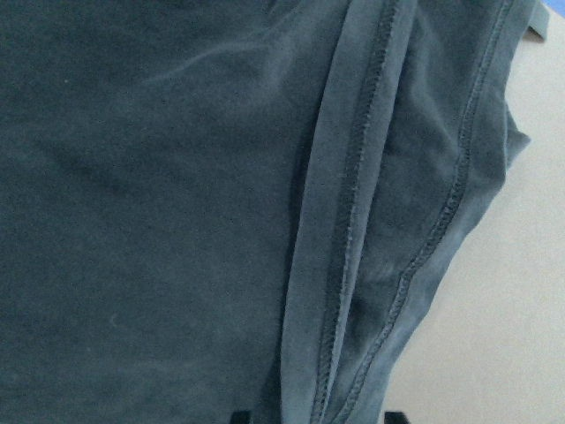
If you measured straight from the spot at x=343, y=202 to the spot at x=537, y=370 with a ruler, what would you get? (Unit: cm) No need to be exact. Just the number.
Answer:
14
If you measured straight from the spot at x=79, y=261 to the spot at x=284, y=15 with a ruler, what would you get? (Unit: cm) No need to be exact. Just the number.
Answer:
13
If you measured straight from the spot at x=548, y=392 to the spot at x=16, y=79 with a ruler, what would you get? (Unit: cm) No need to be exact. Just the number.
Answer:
28
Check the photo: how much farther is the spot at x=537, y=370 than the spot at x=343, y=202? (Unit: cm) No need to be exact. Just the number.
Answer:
3
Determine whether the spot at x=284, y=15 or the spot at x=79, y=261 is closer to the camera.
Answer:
spot at x=79, y=261
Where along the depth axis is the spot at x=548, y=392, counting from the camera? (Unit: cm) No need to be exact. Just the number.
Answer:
20
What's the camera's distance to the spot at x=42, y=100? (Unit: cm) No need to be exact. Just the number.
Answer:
15
